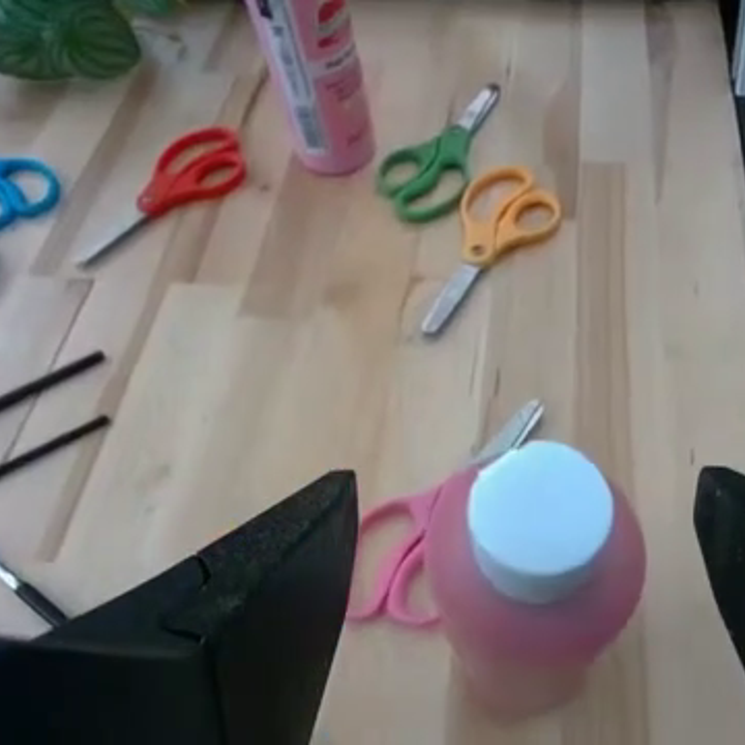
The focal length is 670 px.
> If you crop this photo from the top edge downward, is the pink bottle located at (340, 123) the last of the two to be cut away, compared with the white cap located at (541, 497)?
No
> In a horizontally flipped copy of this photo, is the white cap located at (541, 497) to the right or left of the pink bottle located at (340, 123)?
Left
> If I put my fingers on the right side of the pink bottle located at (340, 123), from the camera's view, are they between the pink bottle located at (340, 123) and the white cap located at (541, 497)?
Yes
